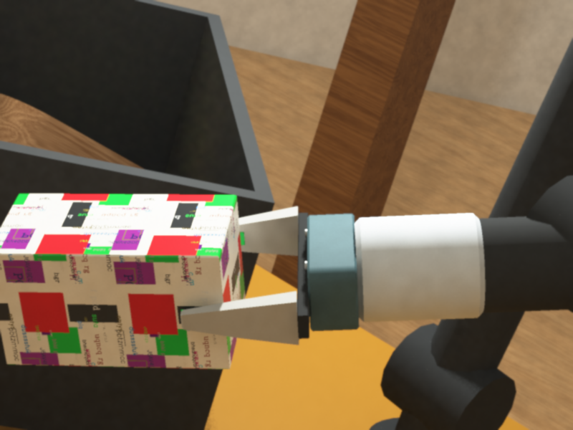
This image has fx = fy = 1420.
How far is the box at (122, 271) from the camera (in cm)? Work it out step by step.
Real span ≈ 9.9 cm
Endpoints: (121, 366), (123, 194)
Span in the image = √((123 - 121)² + (366 - 194)²) = 172 px
Depth = focal length · real span / span in the image = 1420 · 9.9 / 172 = 81.7 cm
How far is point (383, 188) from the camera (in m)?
2.91
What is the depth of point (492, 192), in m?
3.93
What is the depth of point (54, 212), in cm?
80.6
